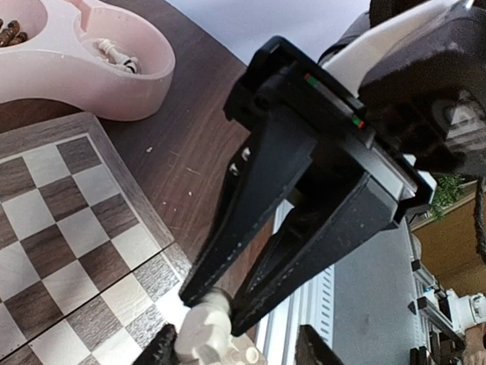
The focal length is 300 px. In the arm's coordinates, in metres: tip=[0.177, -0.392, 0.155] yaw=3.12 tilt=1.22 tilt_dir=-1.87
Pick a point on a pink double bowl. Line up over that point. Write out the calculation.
Pink double bowl: at (61, 66)
Spot straight below the gripper: (238, 338)
Gap right in the picture ≈ -0.133 m
Gap up in the picture ≈ 0.209 m
Picture right, in the arm's axes = (cos(yaw), sin(yaw)) = (cos(3.12), sin(3.12)) = (-1.000, 0.022)
Picture up, in the arm's axes = (-sin(yaw), cos(yaw)) = (-0.022, -1.000)
Move = gap right * picture right + gap up * picture up = -0.133 * (-1.000, 0.022) + 0.209 * (-0.022, -1.000) = (0.128, -0.212) m
New position = tip + move = (0.177, -0.392) + (0.128, -0.212) = (0.305, -0.604) m
Distance to move = sqrt(0.128^2 + (-0.212)^2) = 0.248 m
Lined up before the move (within 0.02 m)? 0.248 >= 0.02, so no
